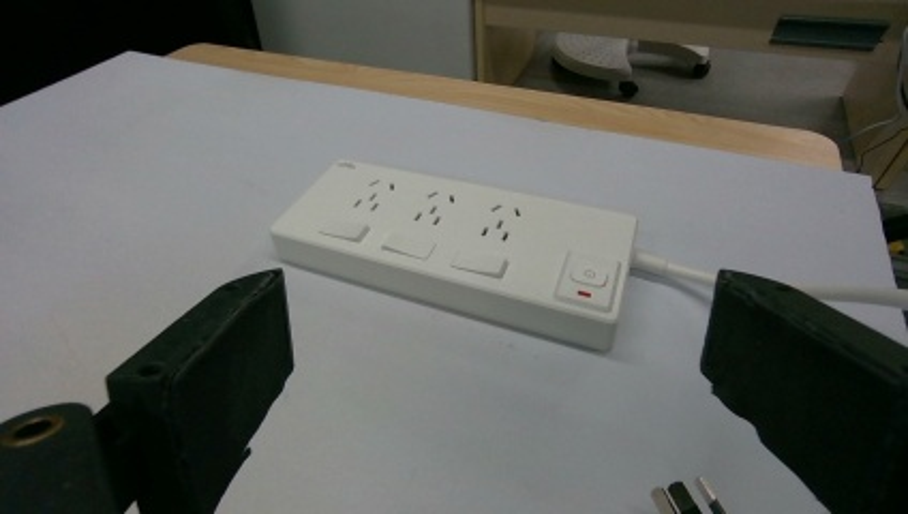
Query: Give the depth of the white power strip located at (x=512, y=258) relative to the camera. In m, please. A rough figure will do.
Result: 0.26 m
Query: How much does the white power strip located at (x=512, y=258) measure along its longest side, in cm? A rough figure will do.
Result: 21 cm
